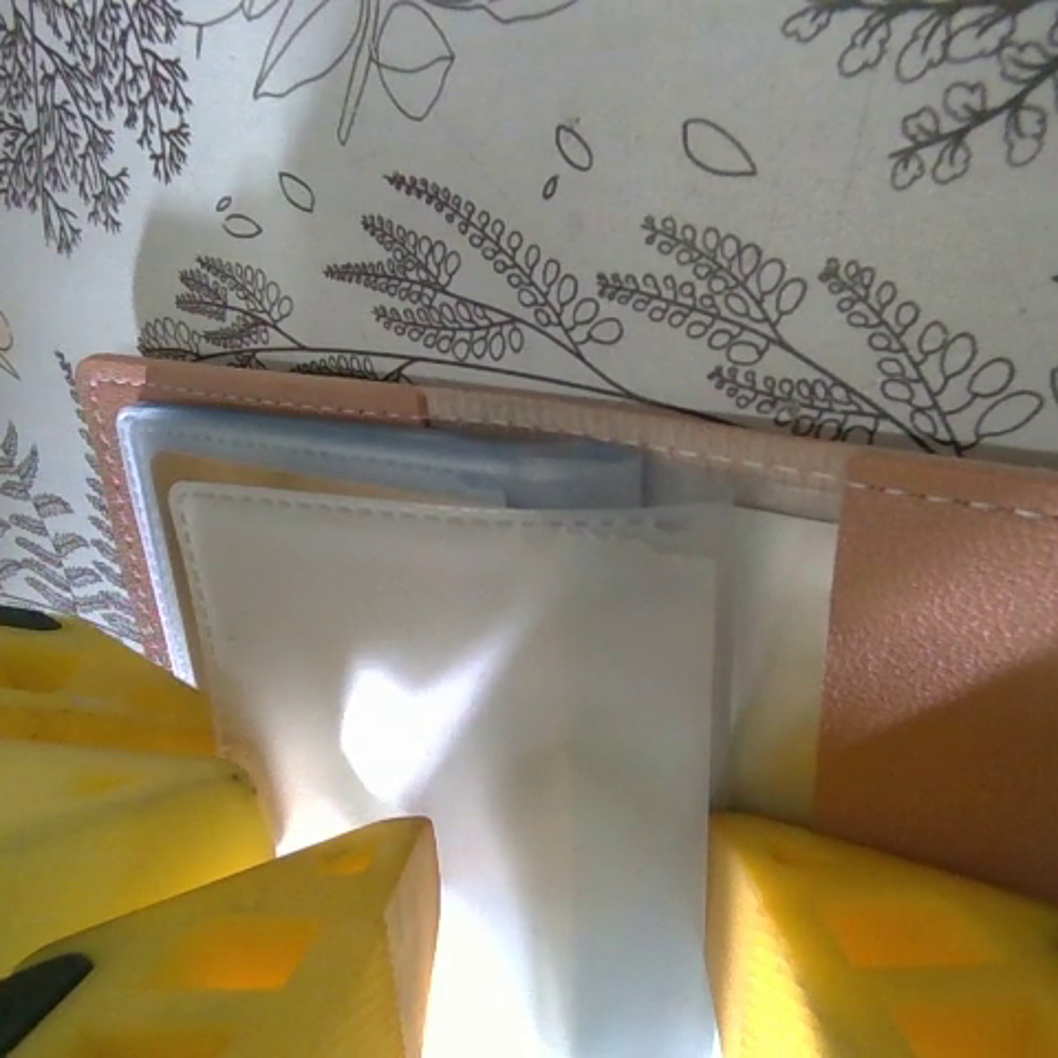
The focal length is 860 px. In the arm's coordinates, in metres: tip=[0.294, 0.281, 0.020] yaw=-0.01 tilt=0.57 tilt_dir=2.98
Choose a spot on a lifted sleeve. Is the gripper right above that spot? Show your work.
Lifted sleeve: at (492, 686)
Going straight down, the gripper lands at: (574, 853)
Error right in the picture ≈ -0.008 m
Error up in the picture ≈ 0.020 m
Picture right, in the arm's axes = (cos(yaw), sin(yaw)) = (cos(-0.01), sin(-0.01)) = (1.000, -0.010)
Picture up, in the arm's axes = (-sin(yaw), cos(yaw)) = (0.010, 1.000)
Move = error right × picture right + error up × picture up = -0.008 × (1.000, -0.010) + 0.020 × (0.010, 1.000) = (-0.008, 0.020) m
Goal = tip + move = (0.294, 0.281) + (-0.008, 0.020) = (0.286, 0.301) m
Length of the move = √((-0.008)² + 0.020²) = 0.022 m
Lined up (within 0.02 m)? 0.022 ≥ 0.02, so no
